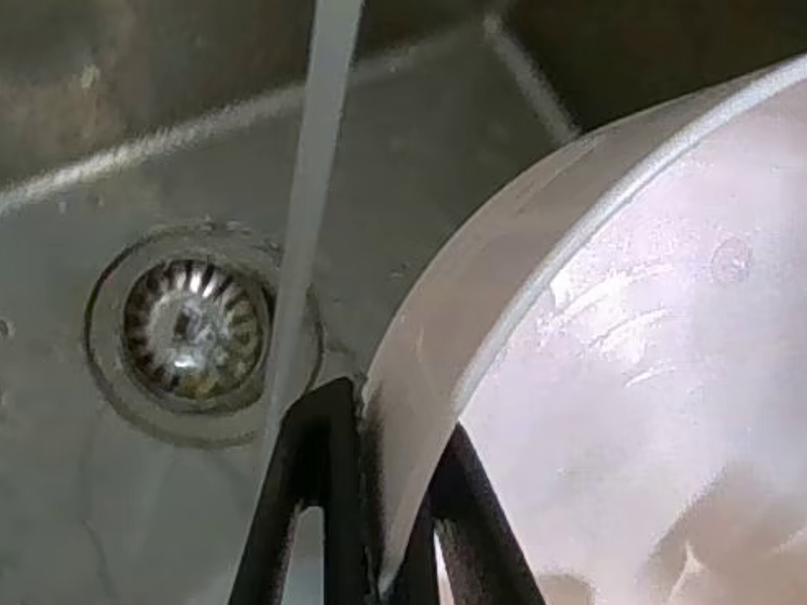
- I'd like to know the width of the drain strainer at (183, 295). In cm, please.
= 9.3
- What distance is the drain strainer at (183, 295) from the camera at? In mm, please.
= 546
